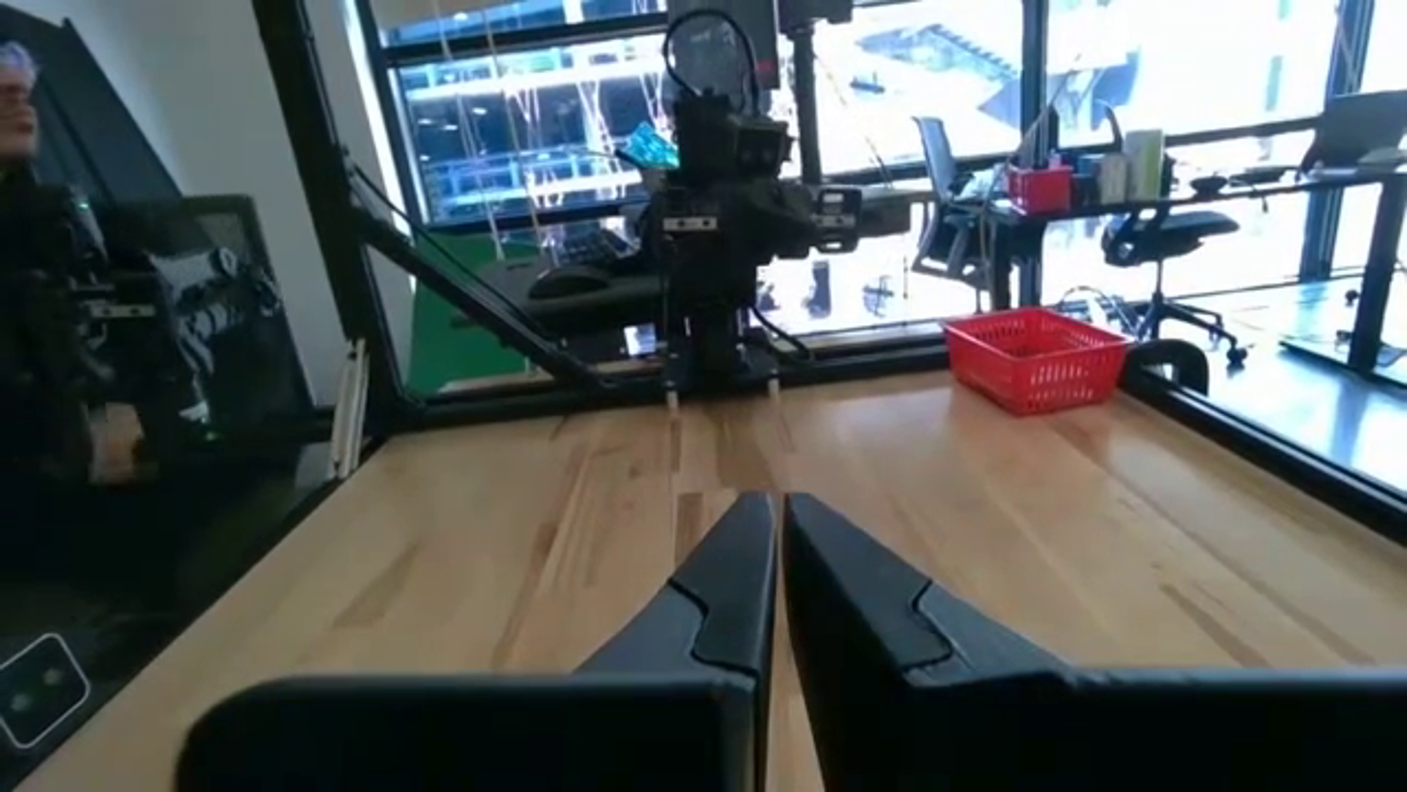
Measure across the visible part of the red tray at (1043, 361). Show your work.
Real span ~ 15.4 cm
Edges: (954, 373), (1128, 346)
Apparent span = sqrt((1128 - 954)**2 + (373 - 346)**2) = 176 px
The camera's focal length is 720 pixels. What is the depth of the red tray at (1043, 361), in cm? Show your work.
Depth = focal length * real span / apparent span = 720 * 15.4 / 176 = 63.0 cm
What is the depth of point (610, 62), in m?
2.660
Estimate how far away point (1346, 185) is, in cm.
236.2
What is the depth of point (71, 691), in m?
0.369
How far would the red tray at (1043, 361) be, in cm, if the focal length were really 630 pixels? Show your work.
Depth = focal length * real span / apparent span = 630 * 15.4 / 176 = 55.1 cm
